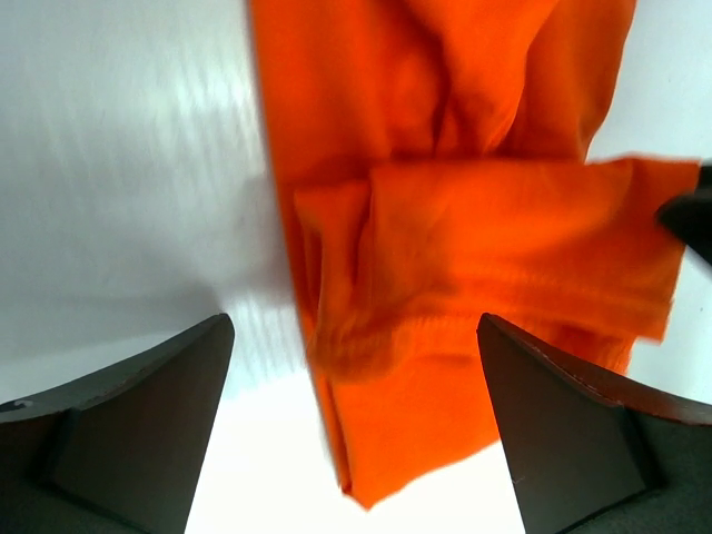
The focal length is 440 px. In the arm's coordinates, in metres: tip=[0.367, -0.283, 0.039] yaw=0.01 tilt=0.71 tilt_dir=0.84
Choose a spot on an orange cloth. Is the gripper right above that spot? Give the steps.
Orange cloth: pixel (434, 125)
Where the gripper would land: (344, 323)
Offset right in the image: about 0.047 m
Offset up in the image: about 0.062 m
Image right, in the arm's axes = (cos(yaw), sin(yaw)) = (cos(0.01), sin(0.01)) = (1.000, 0.010)
Image up, in the arm's axes = (-sin(yaw), cos(yaw)) = (-0.010, 1.000)
Move = offset right * image right + offset up * image up = 0.047 * (1.000, 0.010) + 0.062 * (-0.010, 1.000) = (0.046, 0.062) m
Target = tip + move = (0.367, -0.283) + (0.046, 0.062) = (0.413, -0.221) m
Length of the move = sqrt(0.046^2 + 0.062^2) = 0.077 m
Lined up (within 0.02 m)? 0.077 >= 0.02, so no
